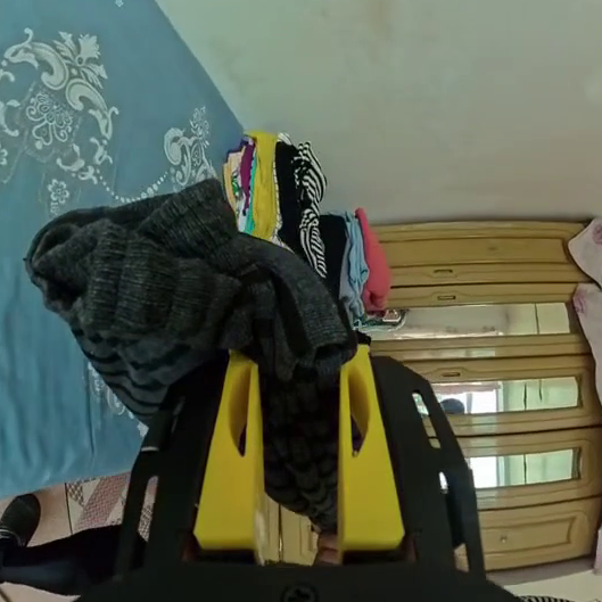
Now find how far pixel (377, 315) is from pixel (304, 132). I need it in m. Leave out the unit.
1.43
I'm trying to tell which is farther from the camera, pixel (327, 106) or pixel (117, 147).
pixel (327, 106)
Does pixel (315, 175) appear closer to the camera than pixel (377, 315) in this picture? Answer yes or no.
Yes.
Give me the depth of pixel (560, 532). I need it in m. Leave out the unit.
1.59
